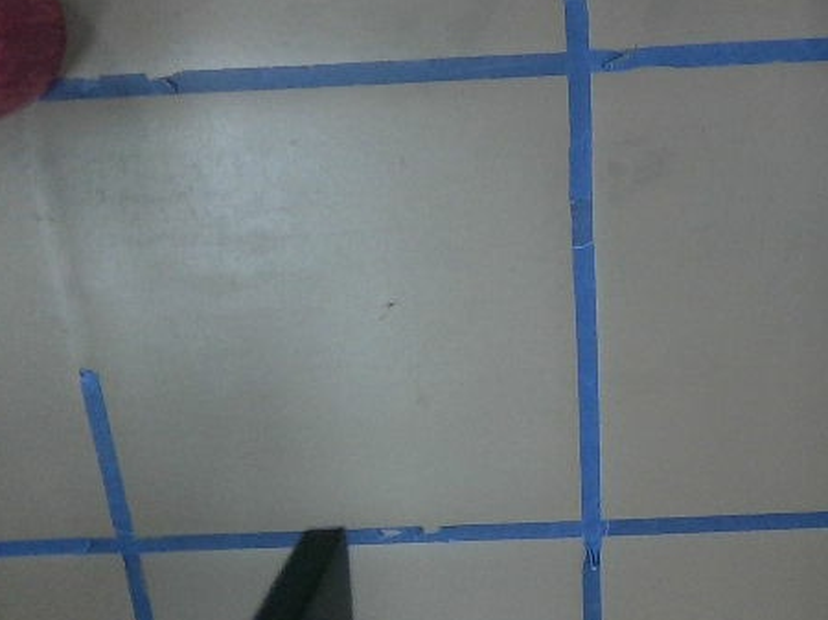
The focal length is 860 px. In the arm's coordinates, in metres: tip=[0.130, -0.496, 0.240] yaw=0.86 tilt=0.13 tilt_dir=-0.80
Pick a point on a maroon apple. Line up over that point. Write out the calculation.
Maroon apple: pixel (8, 32)
Spot straight below the gripper: (573, 233)
Offset right in the image ≈ -0.215 m
Offset up in the image ≈ 0.097 m
Image right, in the arm's axes = (cos(yaw), sin(yaw)) = (cos(0.86), sin(0.86)) = (0.652, 0.758)
Image up, in the arm's axes = (-sin(yaw), cos(yaw)) = (-0.758, 0.652)
Move = offset right * image right + offset up * image up = -0.215 * (0.652, 0.758) + 0.097 * (-0.758, 0.652) = (-0.214, -0.100) m
Goal = tip + move = (0.130, -0.496) + (-0.214, -0.100) = (-0.084, -0.596) m
Length of the move = sqrt((-0.214)^2 + (-0.100)^2) = 0.236 m
Lined up already (within 0.02 m)? 0.236 >= 0.02, so no
